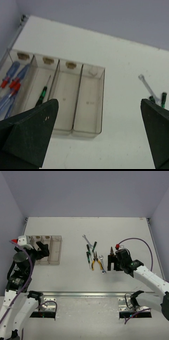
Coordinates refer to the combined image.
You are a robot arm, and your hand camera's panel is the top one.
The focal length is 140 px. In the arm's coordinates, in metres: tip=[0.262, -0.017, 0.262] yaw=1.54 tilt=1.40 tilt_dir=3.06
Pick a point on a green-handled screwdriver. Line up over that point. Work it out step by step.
Green-handled screwdriver: at (43, 94)
Going straight down, the gripper lands at: (76, 139)
Gap right in the picture ~ -0.115 m
Gap up in the picture ~ 0.128 m
Picture right, in the arm's axes = (cos(yaw), sin(yaw)) = (cos(1.54), sin(1.54)) = (0.031, 1.000)
Picture up, in the arm's axes = (-sin(yaw), cos(yaw)) = (-1.000, 0.031)
Move = gap right * picture right + gap up * picture up = -0.115 * (0.031, 1.000) + 0.128 * (-1.000, 0.031) = (-0.132, -0.111) m
Goal = tip + move = (0.262, -0.017) + (-0.132, -0.111) = (0.130, -0.128) m
Distance to move = sqrt((-0.132)**2 + (-0.111)**2) = 0.172 m
Already lined up (within 0.02 m)? 0.172 >= 0.02, so no
